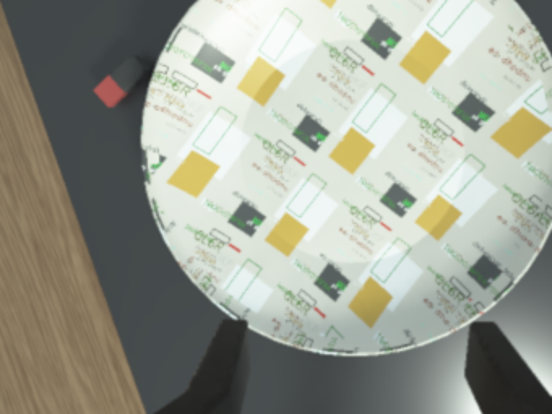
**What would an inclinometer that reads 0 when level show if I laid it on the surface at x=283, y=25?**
24 degrees

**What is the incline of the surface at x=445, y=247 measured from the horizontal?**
23 degrees

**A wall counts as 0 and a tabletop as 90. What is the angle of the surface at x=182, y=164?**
59 degrees

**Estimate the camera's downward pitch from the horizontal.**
72 degrees

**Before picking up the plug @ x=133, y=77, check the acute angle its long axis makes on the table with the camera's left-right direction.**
41 degrees

